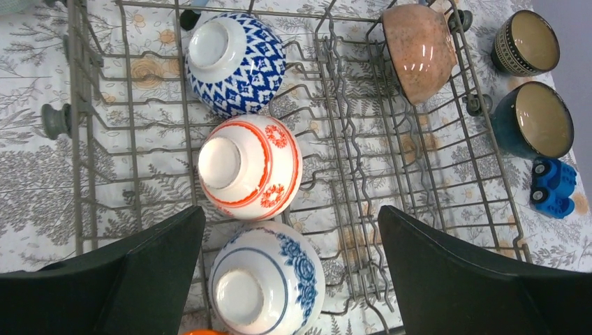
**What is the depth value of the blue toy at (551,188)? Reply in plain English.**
That's 482 mm.

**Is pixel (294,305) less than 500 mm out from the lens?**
Yes.

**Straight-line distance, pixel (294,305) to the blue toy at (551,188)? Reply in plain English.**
Straight line: 483 mm.

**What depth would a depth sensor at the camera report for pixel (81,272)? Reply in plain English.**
Around 65 mm.

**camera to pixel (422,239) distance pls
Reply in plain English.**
About 99 mm.

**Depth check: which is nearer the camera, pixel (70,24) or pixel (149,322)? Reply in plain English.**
Pixel (149,322), it seems.

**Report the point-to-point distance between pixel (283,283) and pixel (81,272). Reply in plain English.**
My estimate is 201 mm.

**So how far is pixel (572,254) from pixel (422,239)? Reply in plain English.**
About 599 mm, straight-line.

